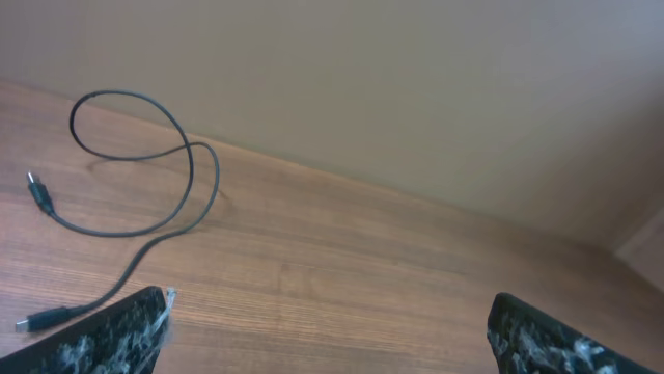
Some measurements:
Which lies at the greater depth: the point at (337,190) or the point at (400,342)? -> The point at (337,190).
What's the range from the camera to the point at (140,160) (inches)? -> 18.6 inches.
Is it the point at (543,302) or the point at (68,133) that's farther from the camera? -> The point at (543,302).
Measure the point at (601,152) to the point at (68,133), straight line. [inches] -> 39.5 inches.
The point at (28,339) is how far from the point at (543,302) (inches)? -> 25.8 inches.
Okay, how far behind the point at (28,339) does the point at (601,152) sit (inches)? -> 19.6 inches.
